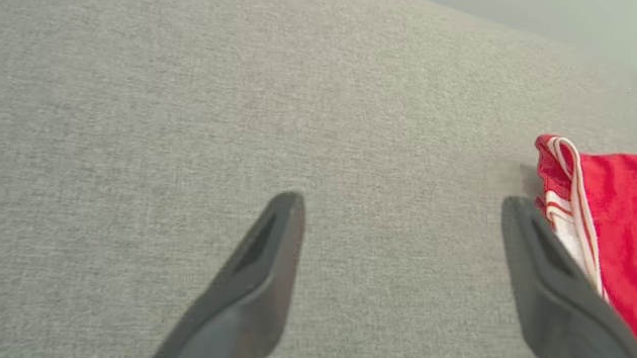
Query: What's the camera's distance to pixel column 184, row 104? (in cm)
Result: 28.4 cm
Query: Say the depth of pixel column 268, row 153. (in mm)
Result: 278 mm
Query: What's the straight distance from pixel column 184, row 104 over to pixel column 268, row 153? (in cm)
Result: 5.3 cm
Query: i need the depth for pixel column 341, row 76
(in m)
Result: 0.341 m
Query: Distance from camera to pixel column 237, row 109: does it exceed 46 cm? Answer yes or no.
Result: no
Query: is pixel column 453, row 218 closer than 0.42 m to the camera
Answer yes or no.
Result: yes
